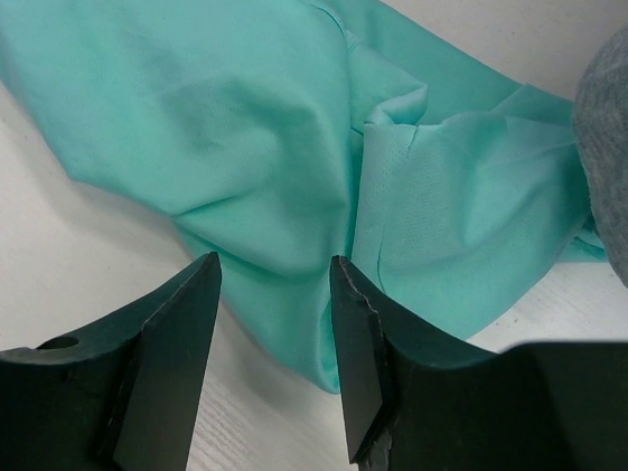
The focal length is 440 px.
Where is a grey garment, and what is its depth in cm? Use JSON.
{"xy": [611, 111], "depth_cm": 15.8}
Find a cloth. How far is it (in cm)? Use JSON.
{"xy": [221, 85], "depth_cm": 20.1}
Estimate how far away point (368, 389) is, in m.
0.077
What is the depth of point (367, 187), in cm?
18.7
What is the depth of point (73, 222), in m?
0.242
